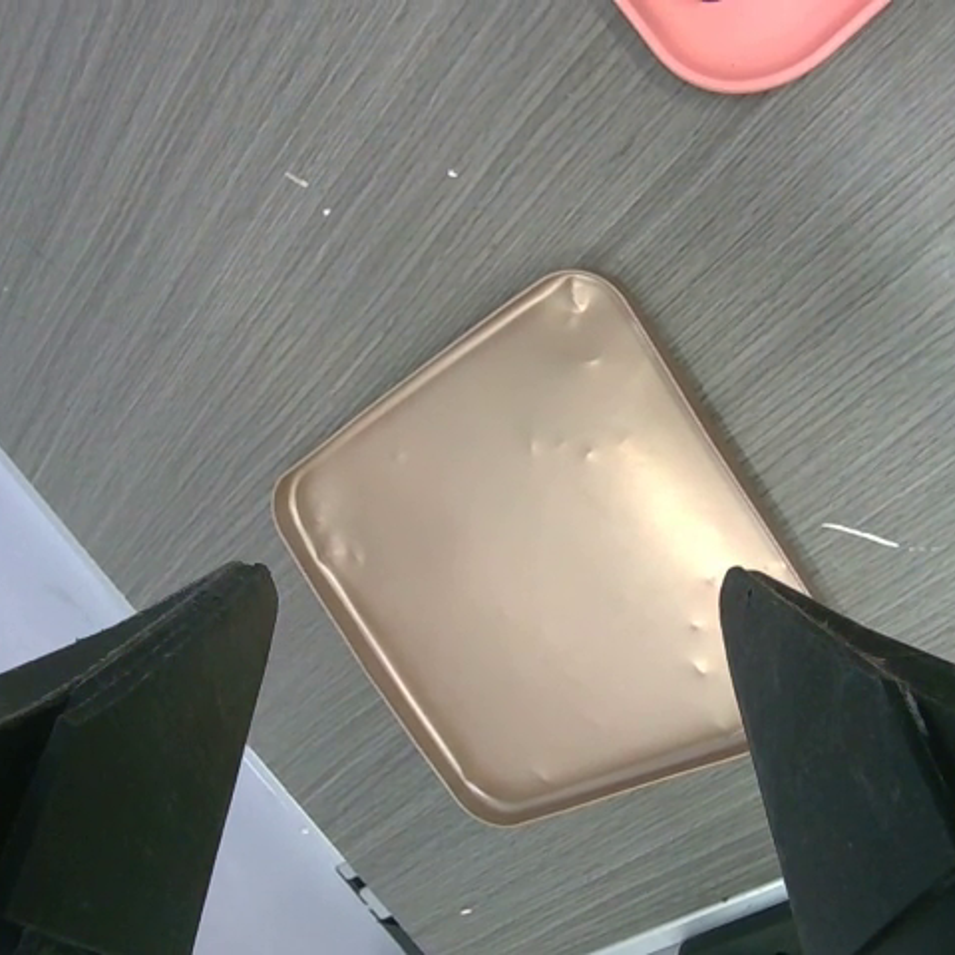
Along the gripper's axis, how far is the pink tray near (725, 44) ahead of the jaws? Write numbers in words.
Sixteen centimetres.

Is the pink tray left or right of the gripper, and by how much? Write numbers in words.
Right by seven centimetres.

